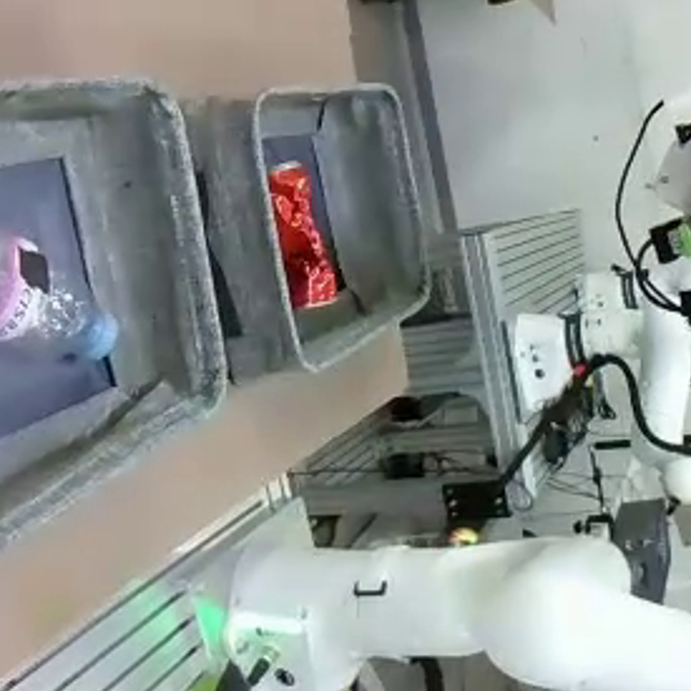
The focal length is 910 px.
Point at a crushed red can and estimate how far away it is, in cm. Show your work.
Pixel: (317, 280)
Edge pixels: (287, 165), (317, 305)
Apparent size = √((317 − 287)² + (305 − 165)²) = 143 px
Actual size ≈ 12.2 cm
Depth = focal length × actual size ÷ apparent size = 910 × 12.2 ÷ 143 = 77.6 cm
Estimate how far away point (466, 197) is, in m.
3.62
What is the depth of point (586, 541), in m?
0.89
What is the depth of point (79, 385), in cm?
55.1
